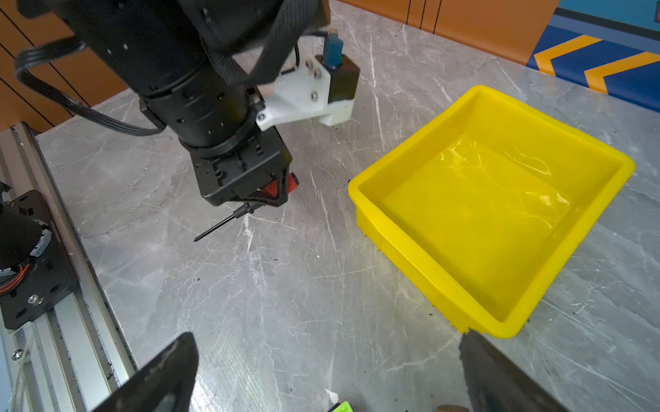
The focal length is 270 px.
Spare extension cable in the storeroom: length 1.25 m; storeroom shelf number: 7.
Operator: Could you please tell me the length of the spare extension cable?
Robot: 1.25 m
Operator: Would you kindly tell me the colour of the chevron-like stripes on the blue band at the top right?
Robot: The stripes are yellow-orange.
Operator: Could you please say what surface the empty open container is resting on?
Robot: A grey, marble-patterned surface
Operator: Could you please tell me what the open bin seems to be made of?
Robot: Plastic
Operator: How far is the spot at column 221, row 223 from me, looking through this camera (m)? A rough figure will do.
Robot: 0.35 metres.
